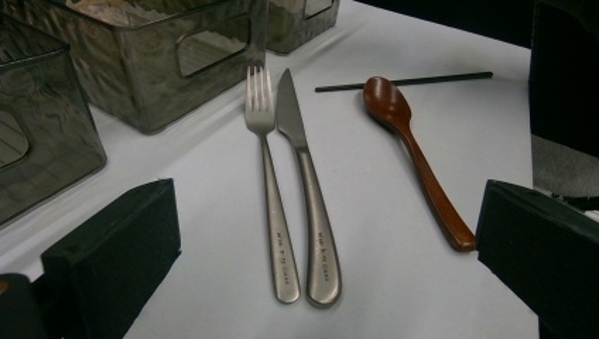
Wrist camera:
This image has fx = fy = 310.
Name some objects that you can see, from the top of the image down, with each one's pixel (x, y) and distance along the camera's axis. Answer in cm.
- transparent gray plastic bin: [291, 23]; 32.6 cm
- transparent gray plastic bin: [146, 64]; 19.2 cm
- black stick: [478, 75]; 36.4 cm
- brown wooden spoon: [383, 100]; 26.9 cm
- silver fork: [260, 117]; 25.1 cm
- transparent gray plastic bin: [50, 141]; 16.0 cm
- silver table knife: [324, 287]; 15.5 cm

